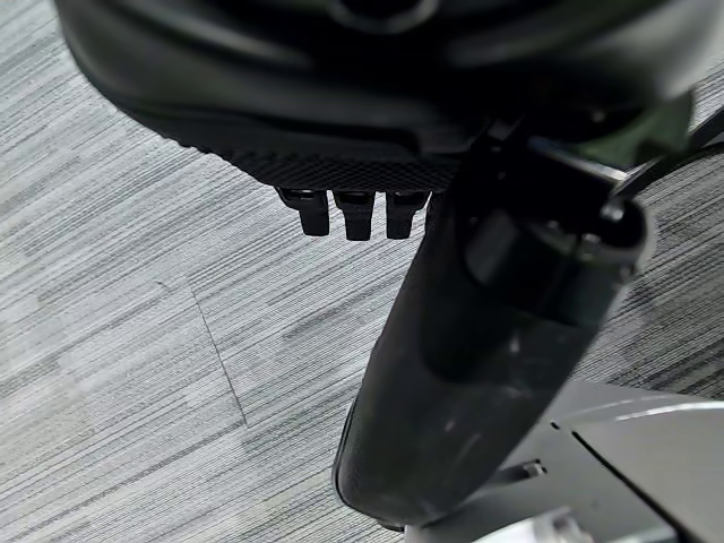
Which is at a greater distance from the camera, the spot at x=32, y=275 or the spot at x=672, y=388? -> The spot at x=32, y=275
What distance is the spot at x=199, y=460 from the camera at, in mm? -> 607 mm
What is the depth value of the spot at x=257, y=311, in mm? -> 641 mm
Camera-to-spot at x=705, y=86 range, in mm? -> 620 mm
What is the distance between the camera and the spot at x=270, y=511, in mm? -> 576 mm
